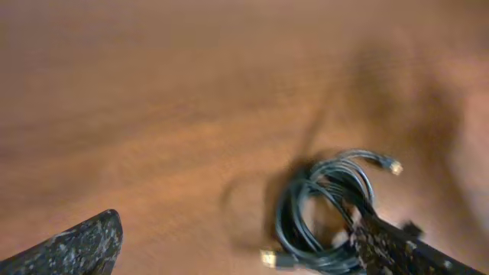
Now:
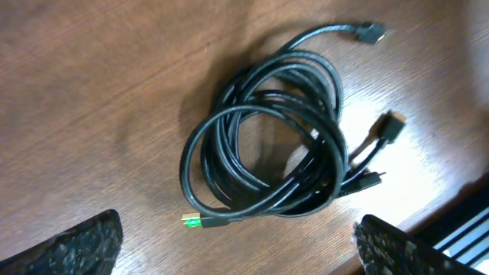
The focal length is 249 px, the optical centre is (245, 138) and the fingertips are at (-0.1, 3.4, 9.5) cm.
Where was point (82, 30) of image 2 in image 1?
[225, 130]
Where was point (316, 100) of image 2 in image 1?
[357, 192]
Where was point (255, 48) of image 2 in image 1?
[315, 158]
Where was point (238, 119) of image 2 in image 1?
[306, 192]
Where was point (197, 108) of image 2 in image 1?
[277, 185]
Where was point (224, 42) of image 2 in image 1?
[298, 151]
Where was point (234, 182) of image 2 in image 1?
[299, 240]
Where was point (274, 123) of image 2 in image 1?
[325, 208]
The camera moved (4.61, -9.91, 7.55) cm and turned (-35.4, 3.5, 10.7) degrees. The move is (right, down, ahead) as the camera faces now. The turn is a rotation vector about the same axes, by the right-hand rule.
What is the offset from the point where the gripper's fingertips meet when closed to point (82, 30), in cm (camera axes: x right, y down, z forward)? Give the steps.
Same point in image 1: (225, 130)
Lens distortion: small
Without the rotation = (225, 130) rotated by (35.4, -3.5, -10.7) degrees = (183, -44)
Shift in x = 183 - 82 = 101 px
Pixels from centre = 183 - 245 = -62 px
Depth = (focal length × move right - pixels from centre × move ahead) / shift = (249 × 4.61 - (-62) × 7.55) / 101 = (1147.89 - (-468.1)) / 101 = 1615.99 / 101 = 16.0 cm
Right of the camera = (x - centre x) × depth / focal length = (82 - 245) × 16.0 / 249 = -10.5 cm
Down from the camera = (y - centre y) × depth / focal length = (30 - 138) × 16.0 / 249 = -6.9 cm
Offset = (right, down, depth) - fingertips = (-10.5, -6.9, 16.0) - (-0.1, 3.4, 9.5) = (-10.4, -10.3, 6.5) cm
Would closing now pinch that exact spot? no
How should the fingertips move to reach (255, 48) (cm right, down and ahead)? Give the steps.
Same point in image 1: (315, 158)
Lens distortion: small
Without the rotation = (315, 158) rotated by (35.4, -3.5, -10.7) degrees = (296, -24)
Shift in y = -24 - 48 = -72 px
Pixels from centre = -24 - 138 = -162 px
Depth = (focal length × move down - pixels from centre × move ahead) / shift = (249 × (-9.91) - (-162) × 7.55) / (-72) = (-2467.59 - (-1223.1)) / (-72) = -1244.49 / (-72) = 17.3 cm
Right of the camera = (x - centre x) × depth / focal length = (255 - 245) × 17.3 / 249 = 0.7 cm
Down from the camera = (y - centre y) × depth / focal length = (48 - 138) × 17.3 / 249 = -6.3 cm
Offset = (right, down, depth) - fingertips = (0.7, -6.3, 17.3) - (-0.1, 3.4, 9.5) = (0.8, -9.7, 7.8) cm
Would closing now pinch that exact spot? no
